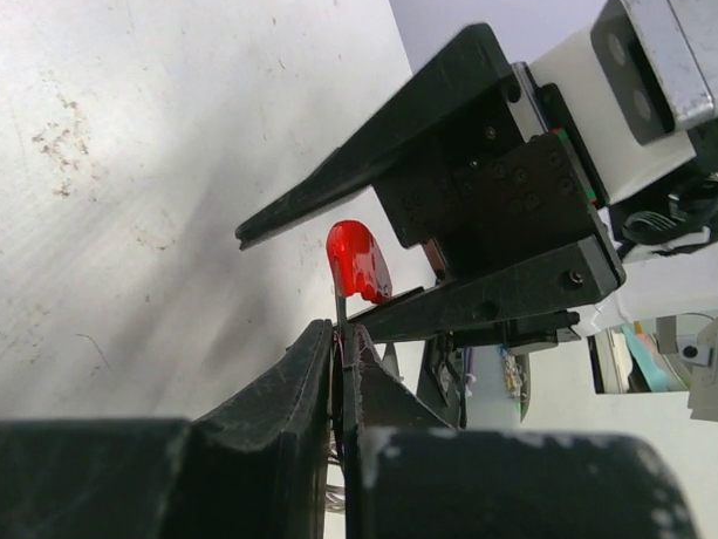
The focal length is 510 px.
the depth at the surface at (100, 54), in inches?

7.9 inches.

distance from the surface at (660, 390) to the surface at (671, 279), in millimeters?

2646 millimeters.

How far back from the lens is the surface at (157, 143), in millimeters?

223 millimeters.

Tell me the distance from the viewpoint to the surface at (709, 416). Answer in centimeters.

86.6 centimeters.

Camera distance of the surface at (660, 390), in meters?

2.667 meters.

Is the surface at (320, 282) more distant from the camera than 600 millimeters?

No.

